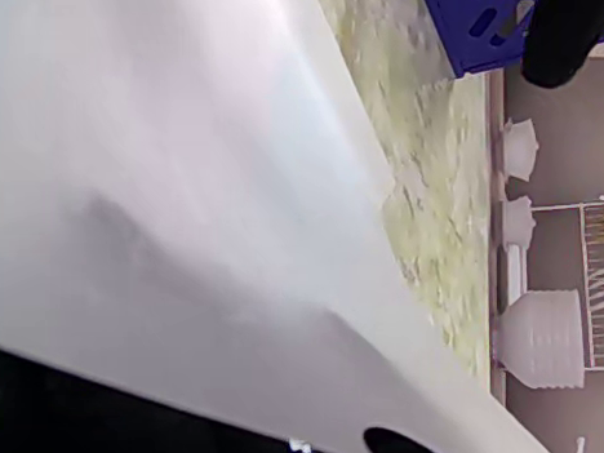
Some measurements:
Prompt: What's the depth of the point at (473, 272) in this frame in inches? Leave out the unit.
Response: 19.4

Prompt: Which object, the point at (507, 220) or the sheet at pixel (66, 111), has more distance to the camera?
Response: point at (507, 220)

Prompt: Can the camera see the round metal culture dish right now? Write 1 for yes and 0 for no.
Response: 0

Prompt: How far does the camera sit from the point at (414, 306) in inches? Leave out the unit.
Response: 14.0

